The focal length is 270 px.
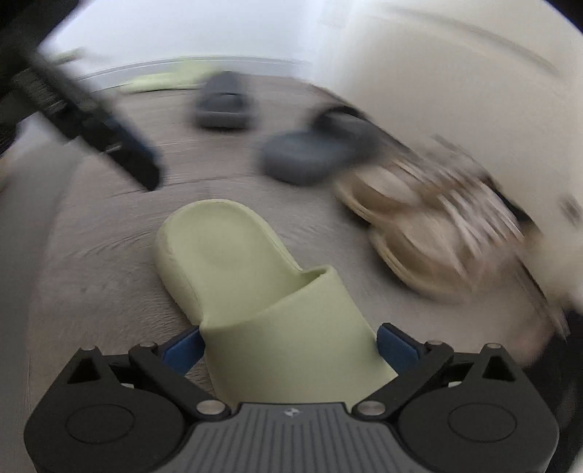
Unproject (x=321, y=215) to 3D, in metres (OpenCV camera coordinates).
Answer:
(0.030, -0.052, 0.289)

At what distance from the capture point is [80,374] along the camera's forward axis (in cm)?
6.2

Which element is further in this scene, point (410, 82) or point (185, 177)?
point (410, 82)

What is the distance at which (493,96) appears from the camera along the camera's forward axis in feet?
0.850

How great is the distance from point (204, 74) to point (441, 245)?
626mm

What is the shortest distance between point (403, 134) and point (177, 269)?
48.7cm

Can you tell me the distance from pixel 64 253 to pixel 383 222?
0.308 metres

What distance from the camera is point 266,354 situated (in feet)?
0.341

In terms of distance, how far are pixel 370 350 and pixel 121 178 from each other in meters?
0.319

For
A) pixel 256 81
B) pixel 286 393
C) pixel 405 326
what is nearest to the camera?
pixel 286 393

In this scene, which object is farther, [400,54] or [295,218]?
[400,54]

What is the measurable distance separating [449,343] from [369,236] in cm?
13.9

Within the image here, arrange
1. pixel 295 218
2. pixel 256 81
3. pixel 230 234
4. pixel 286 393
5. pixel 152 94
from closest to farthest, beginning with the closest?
pixel 286 393
pixel 230 234
pixel 295 218
pixel 152 94
pixel 256 81

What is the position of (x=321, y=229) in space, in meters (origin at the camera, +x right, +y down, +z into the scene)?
(0.029, -0.035, 0.276)

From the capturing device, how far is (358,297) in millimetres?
230

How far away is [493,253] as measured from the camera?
235 millimetres

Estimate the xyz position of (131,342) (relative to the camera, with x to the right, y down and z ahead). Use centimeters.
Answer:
(-11.6, 5.6, 16.4)

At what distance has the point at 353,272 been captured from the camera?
24.7cm

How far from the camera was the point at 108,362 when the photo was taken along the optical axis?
0.071m

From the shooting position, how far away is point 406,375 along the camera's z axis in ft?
0.224

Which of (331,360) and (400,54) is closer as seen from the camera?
(331,360)

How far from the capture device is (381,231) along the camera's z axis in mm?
240

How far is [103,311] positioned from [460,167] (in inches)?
15.22
